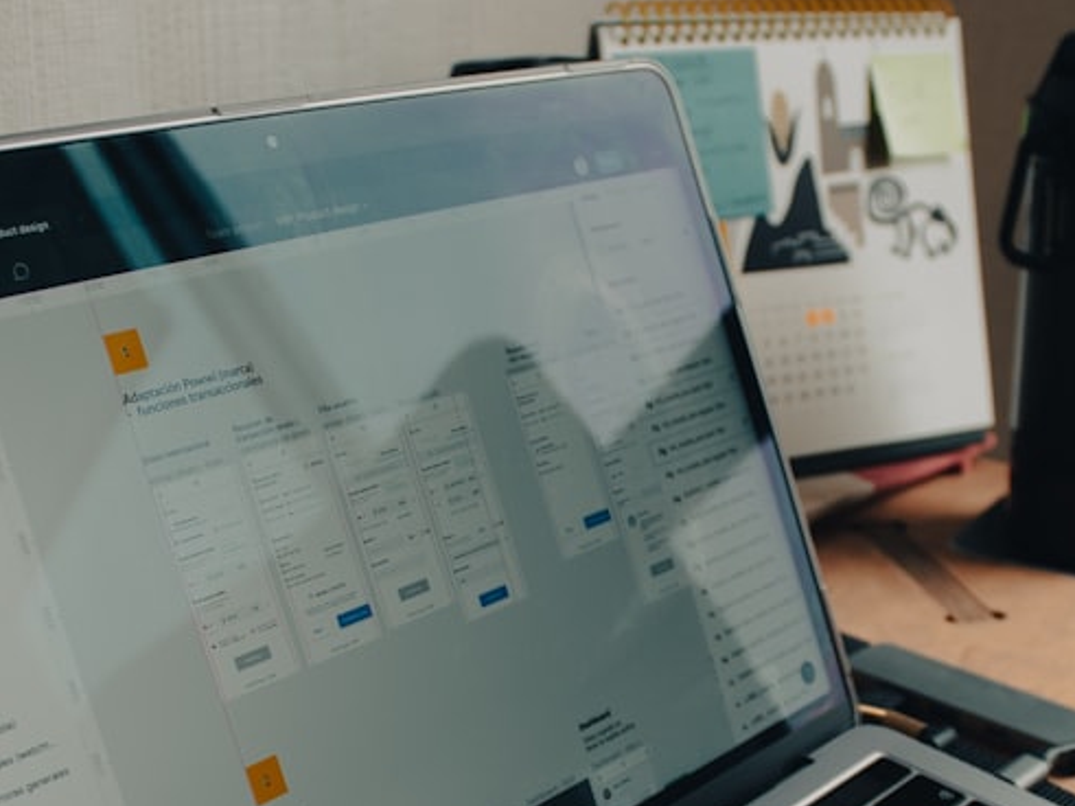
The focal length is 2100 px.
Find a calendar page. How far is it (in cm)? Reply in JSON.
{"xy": [839, 209], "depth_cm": 91.5}
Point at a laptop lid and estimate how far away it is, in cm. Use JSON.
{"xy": [226, 572], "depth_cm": 55.1}
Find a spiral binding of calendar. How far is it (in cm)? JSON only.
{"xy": [773, 18], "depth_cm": 88.8}
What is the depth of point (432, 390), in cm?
59.7
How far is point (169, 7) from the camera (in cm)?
78.5
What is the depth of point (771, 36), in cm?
88.8
